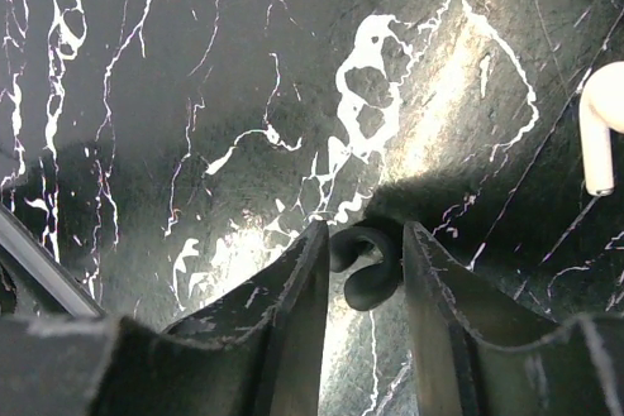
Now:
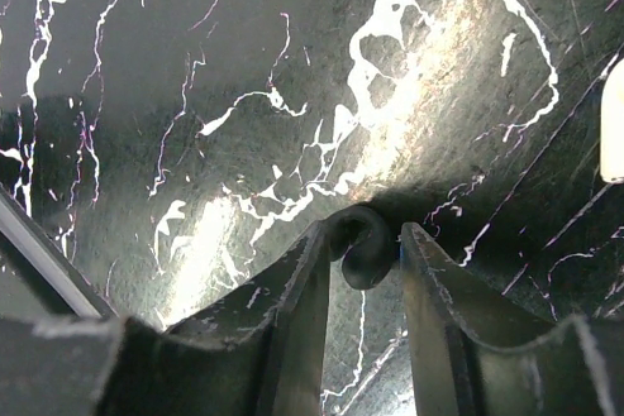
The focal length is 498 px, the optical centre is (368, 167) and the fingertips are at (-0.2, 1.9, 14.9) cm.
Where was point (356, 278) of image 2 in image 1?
[361, 300]
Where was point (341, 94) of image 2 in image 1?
[332, 126]
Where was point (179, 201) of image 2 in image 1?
[192, 239]
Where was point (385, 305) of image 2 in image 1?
[393, 328]
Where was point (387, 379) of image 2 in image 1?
[403, 402]
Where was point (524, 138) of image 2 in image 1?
[510, 156]
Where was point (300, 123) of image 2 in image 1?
[297, 157]
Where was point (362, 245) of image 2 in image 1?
[367, 269]
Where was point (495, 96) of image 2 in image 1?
[478, 118]
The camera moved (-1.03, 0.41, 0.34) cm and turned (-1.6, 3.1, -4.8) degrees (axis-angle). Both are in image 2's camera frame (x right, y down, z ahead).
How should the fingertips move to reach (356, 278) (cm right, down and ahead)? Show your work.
Same point in image 1: (361, 300)
Lens distortion: small
With the camera's turn undone = (361, 300) rotated by (1.6, -3.1, 4.8) degrees = (324, 283)
Disparity in x = 324 - 356 = -32 px
Pixels from centre = 324 - 368 = -44 px
Depth = (focal length × move right - pixels from centre × move ahead) / disparity = (498 × (-1.03) - (-44) × 0.34) / (-32) = (-512.94 - (-14.96)) / (-32) = -497.98 / (-32) = 15.6 cm
Right of the camera = (x - centre x) × depth / focal length = (356 - 368) × 15.6 / 498 = -0.4 cm
Down from the camera = (y - centre y) × depth / focal length = (278 - 167) × 15.6 / 498 = 3.5 cm
From the fingertips = (right, down, depth) - fingertips = (-0.4, 3.5, 15.6) - (-0.2, 1.9, 14.9) = (-0.2, 1.6, 0.7) cm
Would the fingertips close on that exact spot? maybe
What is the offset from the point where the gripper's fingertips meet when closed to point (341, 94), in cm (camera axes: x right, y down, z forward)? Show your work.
Same point in image 1: (332, 126)
Lens distortion: small
With the camera's turn undone = (332, 126) rotated by (1.6, -3.1, 4.8) degrees = (309, 108)
Disparity in x = 309 - 341 = -32 px
Pixels from centre = 309 - 368 = -59 px
Depth = (focal length × move right - pixels from centre × move ahead) / disparity = (498 × (-1.03) - (-59) × 0.34) / (-32) = (-512.94 - (-20.06)) / (-32) = -492.88 / (-32) = 15.4 cm
Right of the camera = (x - centre x) × depth / focal length = (341 - 368) × 15.4 / 498 = -0.8 cm
Down from the camera = (y - centre y) × depth / focal length = (94 - 167) × 15.4 / 498 = -2.3 cm
From the fingertips = (right, down, depth) - fingertips = (-0.8, -2.3, 15.4) - (-0.2, 1.9, 14.9) = (-0.6, -4.2, 0.5) cm
Would the fingertips close on that exact spot? no
